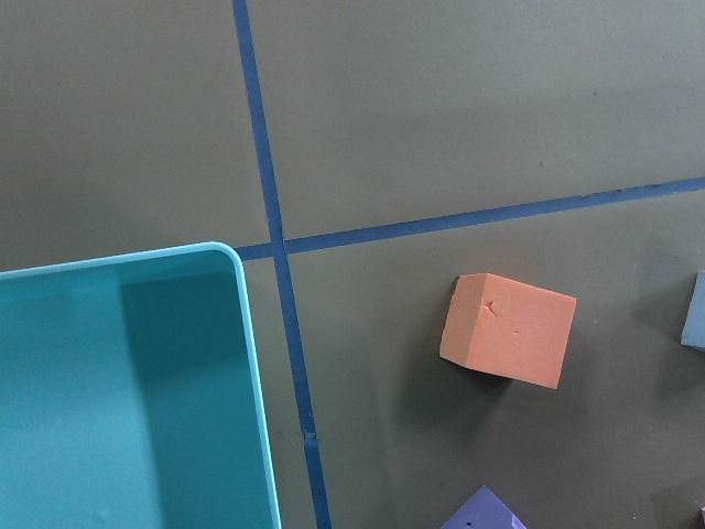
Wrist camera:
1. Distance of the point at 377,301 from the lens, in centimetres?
37.1 cm
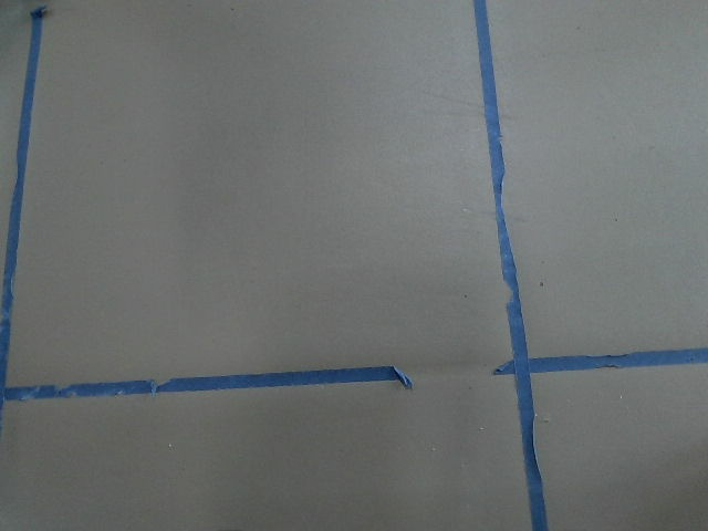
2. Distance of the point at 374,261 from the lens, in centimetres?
38.8 cm
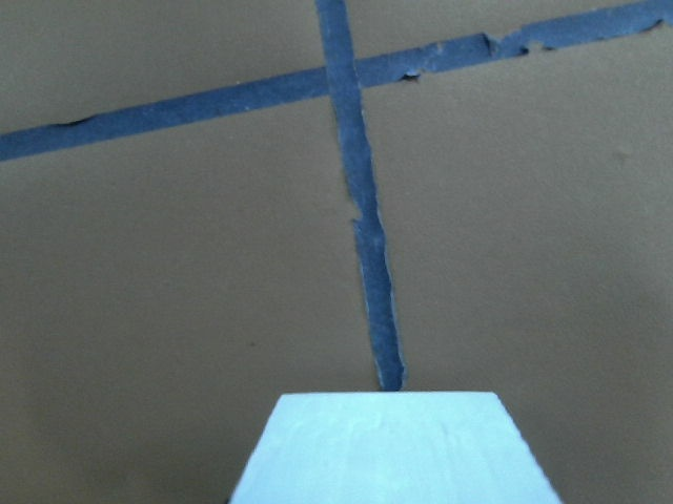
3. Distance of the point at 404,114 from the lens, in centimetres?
15.7 cm
